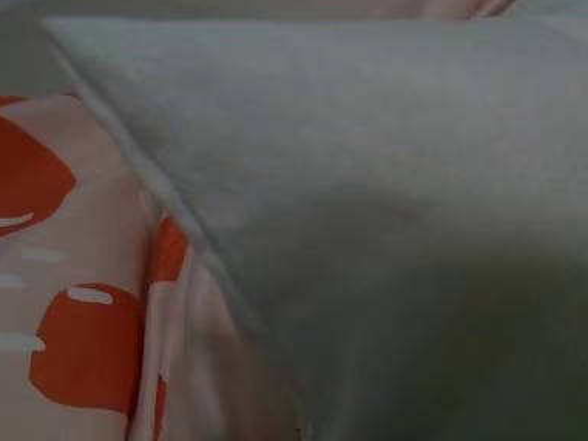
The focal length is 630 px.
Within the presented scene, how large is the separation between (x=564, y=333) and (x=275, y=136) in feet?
0.113

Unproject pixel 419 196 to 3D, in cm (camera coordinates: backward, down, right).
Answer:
(-5.9, -0.2, 1.2)

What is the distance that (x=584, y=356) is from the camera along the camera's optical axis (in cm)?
6.0

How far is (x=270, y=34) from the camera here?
2.52 inches

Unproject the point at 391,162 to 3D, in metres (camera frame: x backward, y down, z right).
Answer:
(-0.060, -0.005, 0.009)

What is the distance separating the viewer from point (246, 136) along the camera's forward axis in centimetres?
6.1

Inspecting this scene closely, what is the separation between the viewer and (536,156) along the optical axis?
62 mm

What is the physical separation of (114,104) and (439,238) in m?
0.033

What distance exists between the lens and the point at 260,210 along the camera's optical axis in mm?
61

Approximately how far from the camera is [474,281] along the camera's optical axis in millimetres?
59

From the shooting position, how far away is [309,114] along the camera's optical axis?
61 mm

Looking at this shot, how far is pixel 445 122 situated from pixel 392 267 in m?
0.015

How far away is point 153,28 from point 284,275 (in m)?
0.027

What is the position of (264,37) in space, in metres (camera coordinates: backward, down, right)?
(-0.063, -0.018, -0.003)

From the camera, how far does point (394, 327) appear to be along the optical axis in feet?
0.200

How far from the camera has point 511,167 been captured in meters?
0.061
